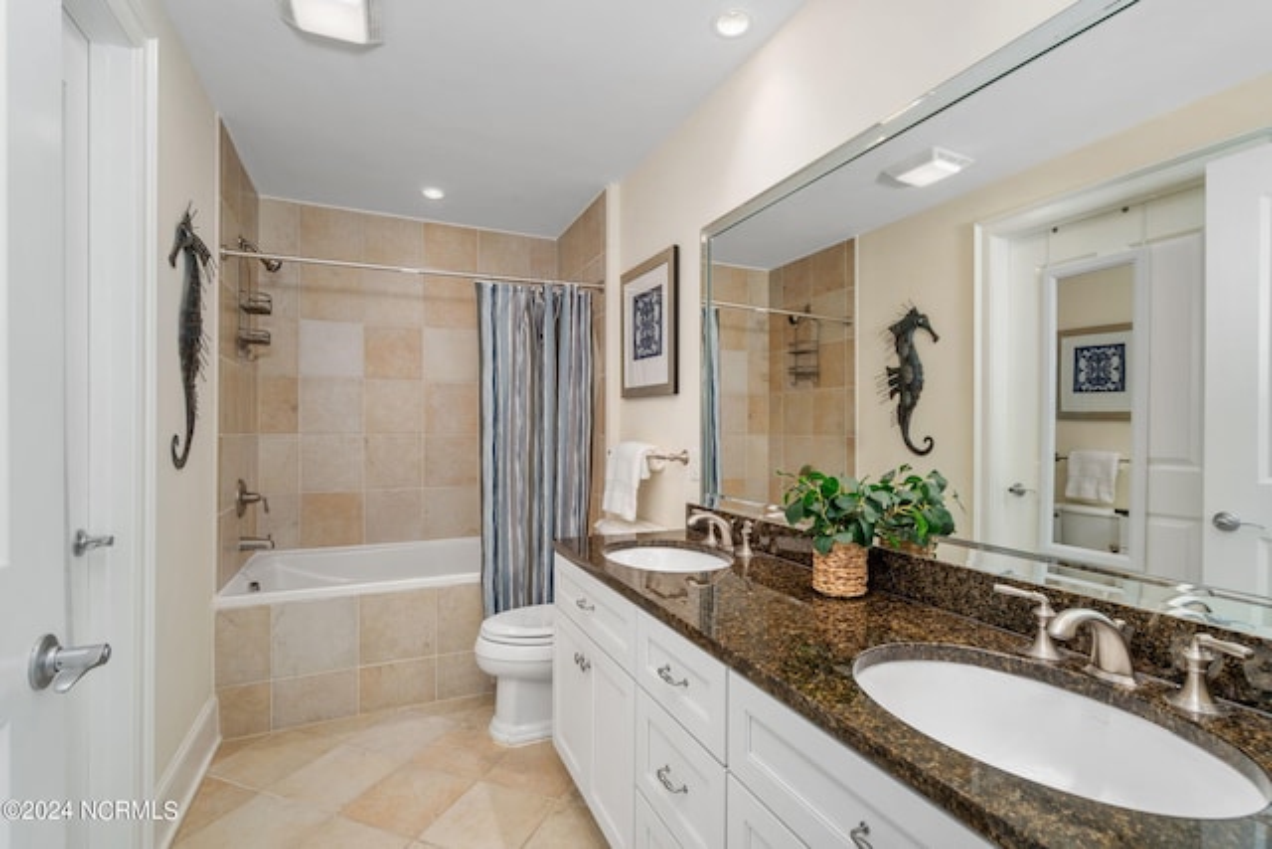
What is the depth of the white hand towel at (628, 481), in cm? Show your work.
Endpoints: (633, 441), (621, 519)
True span: about 33.2 cm
Apparent span = sqrt((633 - 621)^2 + (519 - 441)^2) = 79 px
Focal length: about 590 px
Depth = focal length * true span / apparent span = 590 * 33.2 / 79 = 247.9 cm
